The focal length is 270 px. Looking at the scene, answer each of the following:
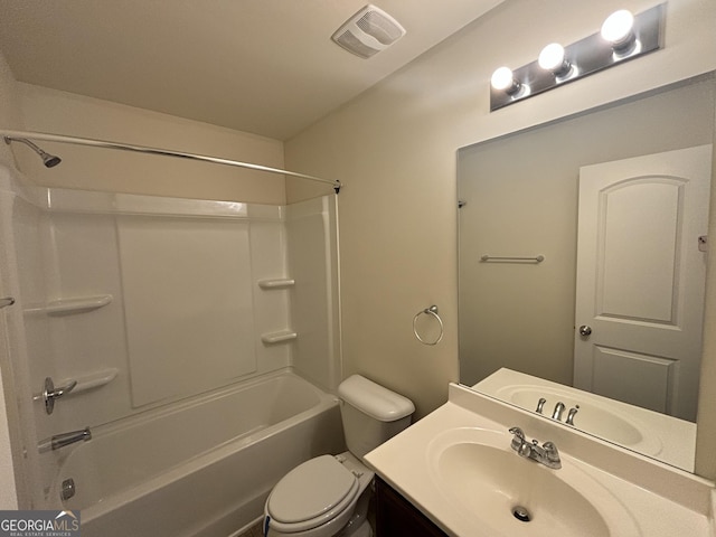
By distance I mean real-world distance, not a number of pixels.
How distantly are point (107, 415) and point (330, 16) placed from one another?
2.35m

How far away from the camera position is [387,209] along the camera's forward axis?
1.46 metres

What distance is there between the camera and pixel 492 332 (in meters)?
1.13

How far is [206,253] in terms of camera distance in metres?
1.93

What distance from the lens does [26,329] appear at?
1091mm

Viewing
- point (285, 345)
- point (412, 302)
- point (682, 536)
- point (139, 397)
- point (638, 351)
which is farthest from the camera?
point (285, 345)

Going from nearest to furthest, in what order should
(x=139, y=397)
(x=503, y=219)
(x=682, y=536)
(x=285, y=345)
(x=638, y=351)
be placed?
(x=682, y=536), (x=638, y=351), (x=503, y=219), (x=139, y=397), (x=285, y=345)

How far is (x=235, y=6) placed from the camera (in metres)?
0.98

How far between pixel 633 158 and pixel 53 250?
2.50 meters

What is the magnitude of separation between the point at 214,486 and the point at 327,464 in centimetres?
55

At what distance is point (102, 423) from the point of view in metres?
1.59

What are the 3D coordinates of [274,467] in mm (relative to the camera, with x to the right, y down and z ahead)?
(-463, 1102, 1518)

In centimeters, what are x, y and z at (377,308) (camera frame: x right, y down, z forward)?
(11, 23, 157)

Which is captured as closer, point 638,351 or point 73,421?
point 638,351

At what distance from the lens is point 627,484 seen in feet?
2.48

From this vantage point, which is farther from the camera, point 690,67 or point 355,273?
point 355,273

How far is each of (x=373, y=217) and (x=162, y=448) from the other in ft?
6.40

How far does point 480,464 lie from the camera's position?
929 mm

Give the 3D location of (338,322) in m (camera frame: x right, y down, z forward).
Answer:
(-0.13, 0.37, 1.88)

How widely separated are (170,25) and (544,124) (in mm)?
1433

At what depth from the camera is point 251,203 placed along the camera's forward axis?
213 cm

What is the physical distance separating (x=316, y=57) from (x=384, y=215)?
79 cm

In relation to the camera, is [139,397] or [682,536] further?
[139,397]
